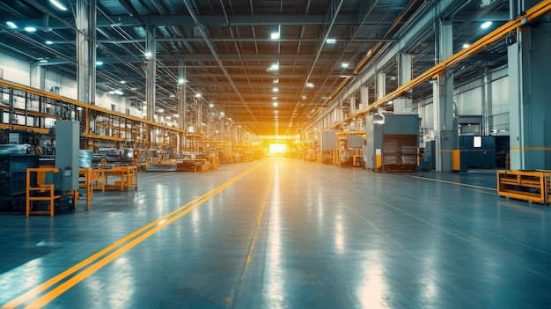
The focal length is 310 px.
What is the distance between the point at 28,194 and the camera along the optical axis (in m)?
6.43

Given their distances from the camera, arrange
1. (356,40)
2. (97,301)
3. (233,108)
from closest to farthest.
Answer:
(97,301)
(356,40)
(233,108)

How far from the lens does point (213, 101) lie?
42875 millimetres

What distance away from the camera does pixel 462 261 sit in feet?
11.9

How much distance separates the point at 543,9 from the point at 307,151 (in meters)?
40.1

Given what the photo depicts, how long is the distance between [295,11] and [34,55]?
1987cm

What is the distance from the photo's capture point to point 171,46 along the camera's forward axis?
82.3 ft

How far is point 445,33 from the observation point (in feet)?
57.9

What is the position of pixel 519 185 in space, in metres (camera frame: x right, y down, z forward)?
(6.52, 0.82, 8.26)

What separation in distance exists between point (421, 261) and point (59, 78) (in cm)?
3296

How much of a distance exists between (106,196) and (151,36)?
15.7 m

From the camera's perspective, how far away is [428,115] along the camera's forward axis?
37594mm

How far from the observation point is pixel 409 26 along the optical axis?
66.5ft

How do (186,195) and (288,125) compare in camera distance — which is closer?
(186,195)

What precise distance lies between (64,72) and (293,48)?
2103 cm

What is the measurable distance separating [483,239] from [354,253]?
2.20 m

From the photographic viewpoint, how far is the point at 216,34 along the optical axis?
22453 millimetres

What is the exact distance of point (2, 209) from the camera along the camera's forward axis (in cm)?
688

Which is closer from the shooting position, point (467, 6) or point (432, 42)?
point (467, 6)

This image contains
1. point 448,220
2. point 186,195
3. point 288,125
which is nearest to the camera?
point 448,220

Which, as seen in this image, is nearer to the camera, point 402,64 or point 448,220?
point 448,220

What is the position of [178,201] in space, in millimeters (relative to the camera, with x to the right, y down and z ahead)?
(-2617, 1255, 8320)

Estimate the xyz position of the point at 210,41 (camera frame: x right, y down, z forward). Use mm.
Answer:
(-4681, -8152, 22375)
